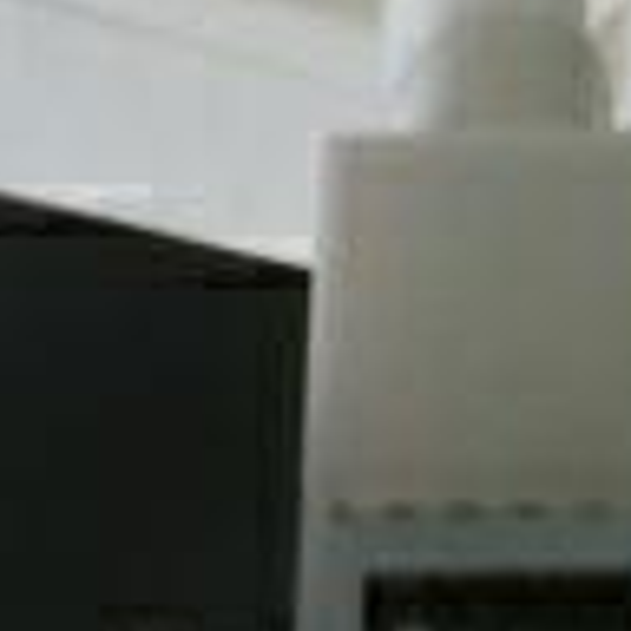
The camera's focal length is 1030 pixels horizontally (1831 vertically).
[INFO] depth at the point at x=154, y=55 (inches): 5
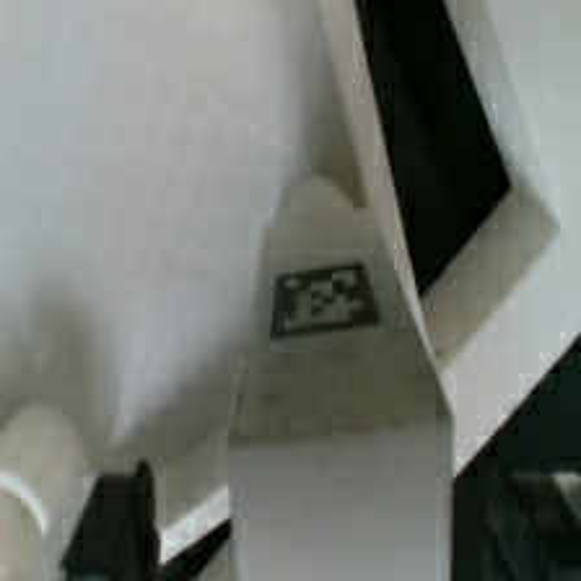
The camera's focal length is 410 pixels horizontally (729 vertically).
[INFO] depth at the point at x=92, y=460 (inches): 5
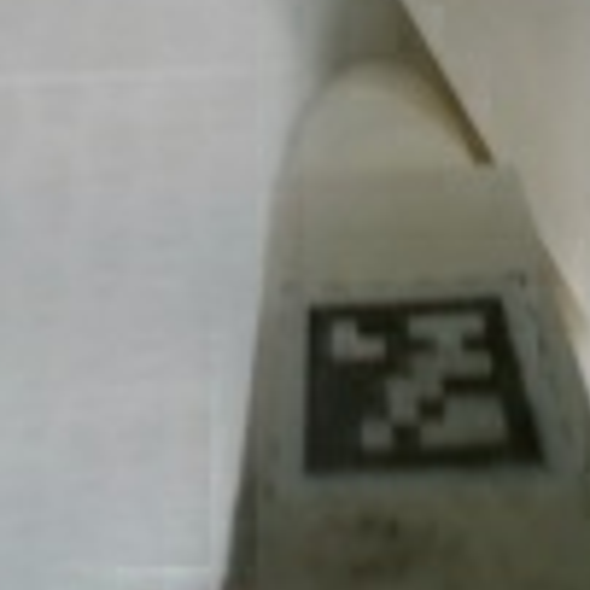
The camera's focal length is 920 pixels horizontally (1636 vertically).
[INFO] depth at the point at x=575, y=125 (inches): 5
